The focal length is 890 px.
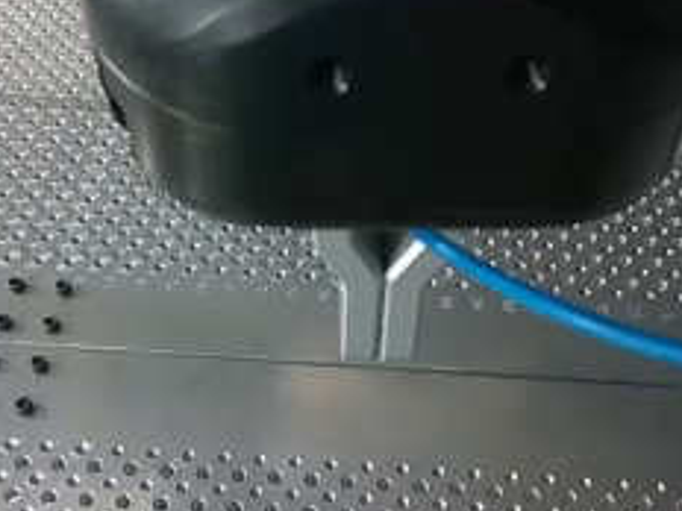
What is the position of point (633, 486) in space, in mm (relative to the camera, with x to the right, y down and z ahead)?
(161, 127, 493)

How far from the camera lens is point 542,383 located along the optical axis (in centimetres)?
53.7

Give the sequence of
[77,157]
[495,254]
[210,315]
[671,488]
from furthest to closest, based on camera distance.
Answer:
[77,157] > [495,254] > [210,315] > [671,488]

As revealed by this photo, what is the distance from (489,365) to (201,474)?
185mm

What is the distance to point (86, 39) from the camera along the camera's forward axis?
2.485 feet

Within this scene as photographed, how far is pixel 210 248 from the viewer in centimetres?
60.1

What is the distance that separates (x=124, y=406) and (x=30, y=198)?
195 millimetres

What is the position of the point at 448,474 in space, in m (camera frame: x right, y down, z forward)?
(0.059, 0.121, 0.492)

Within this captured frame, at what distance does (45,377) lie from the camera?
52.4cm

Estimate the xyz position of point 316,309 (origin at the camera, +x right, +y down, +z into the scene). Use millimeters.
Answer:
(-16, 35, 569)

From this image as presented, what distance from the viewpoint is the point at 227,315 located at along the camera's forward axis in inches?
22.11

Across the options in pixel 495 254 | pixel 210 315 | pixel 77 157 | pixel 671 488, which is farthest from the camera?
pixel 77 157

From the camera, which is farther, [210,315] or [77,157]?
[77,157]

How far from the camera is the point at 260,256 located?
597mm

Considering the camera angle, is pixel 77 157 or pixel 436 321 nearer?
pixel 436 321

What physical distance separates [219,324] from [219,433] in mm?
79

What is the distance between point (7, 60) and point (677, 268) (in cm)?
54.1

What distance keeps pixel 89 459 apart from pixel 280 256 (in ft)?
0.609

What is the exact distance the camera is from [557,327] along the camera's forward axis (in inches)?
22.31

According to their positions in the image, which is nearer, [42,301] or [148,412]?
[148,412]

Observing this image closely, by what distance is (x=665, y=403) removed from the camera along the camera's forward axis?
1.742 ft

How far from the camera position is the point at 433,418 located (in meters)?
0.517

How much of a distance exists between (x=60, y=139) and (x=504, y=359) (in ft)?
1.204
